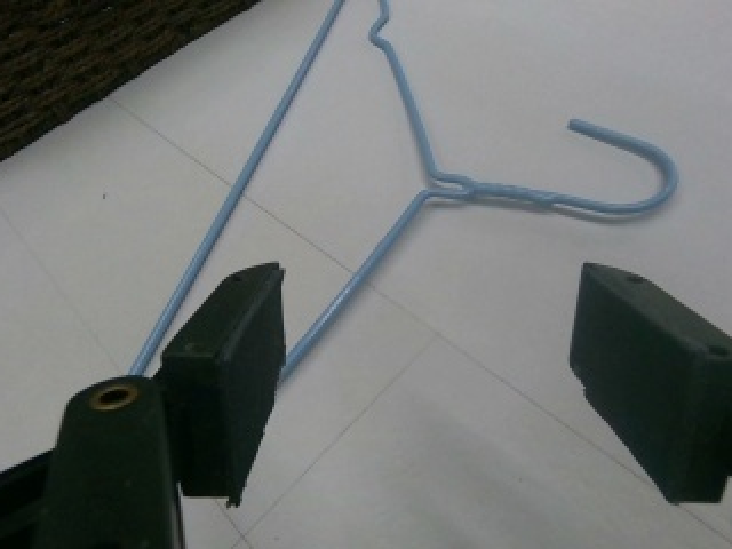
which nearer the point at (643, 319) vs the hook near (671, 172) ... the point at (643, 319)
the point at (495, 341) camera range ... 17.4 centimetres
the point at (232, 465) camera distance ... 7.3 centimetres
